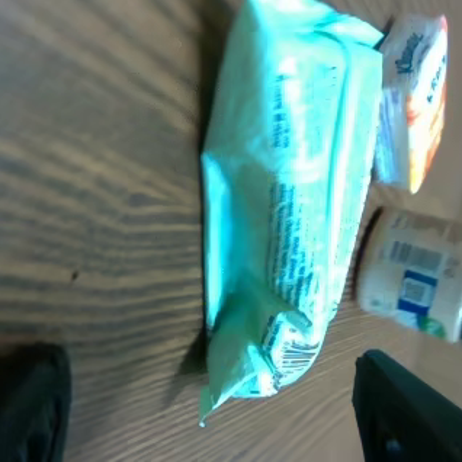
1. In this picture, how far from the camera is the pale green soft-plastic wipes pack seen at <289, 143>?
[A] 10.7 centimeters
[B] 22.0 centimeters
A
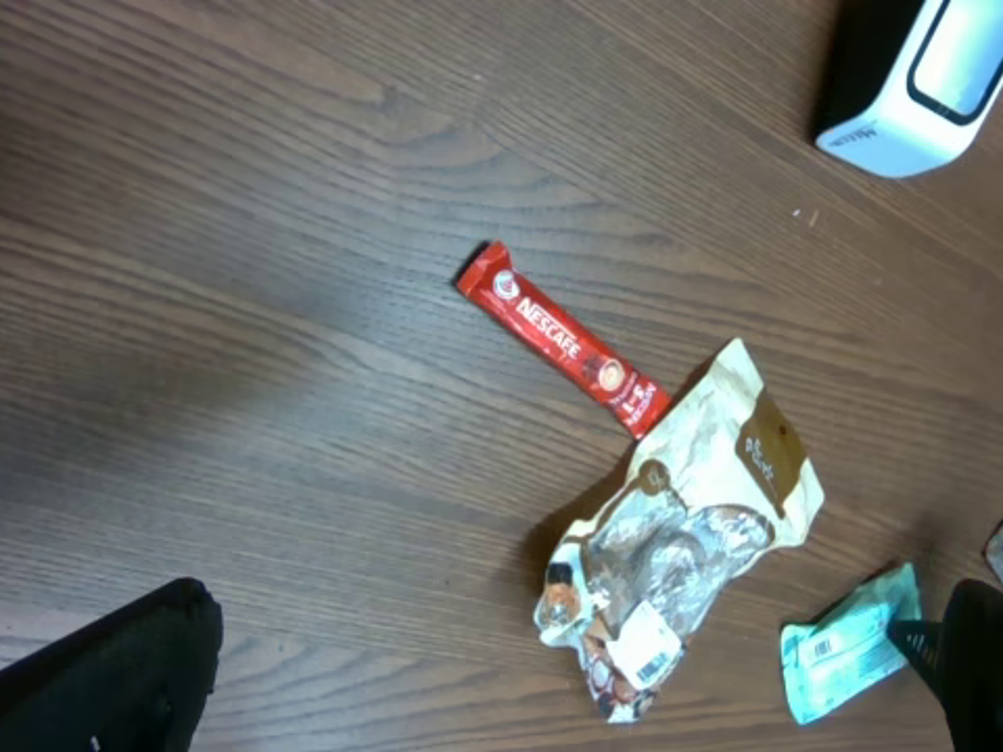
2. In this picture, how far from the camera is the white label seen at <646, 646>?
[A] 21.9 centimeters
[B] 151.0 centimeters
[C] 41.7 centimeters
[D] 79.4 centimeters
C
